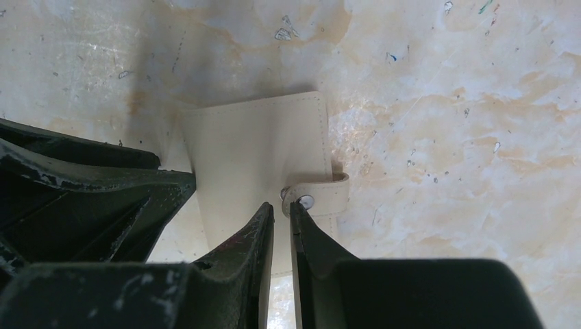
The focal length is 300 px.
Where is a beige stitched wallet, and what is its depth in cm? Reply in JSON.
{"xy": [257, 143], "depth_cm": 16.2}
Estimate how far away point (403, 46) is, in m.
0.15
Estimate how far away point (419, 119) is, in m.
0.17
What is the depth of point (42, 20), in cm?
14.6
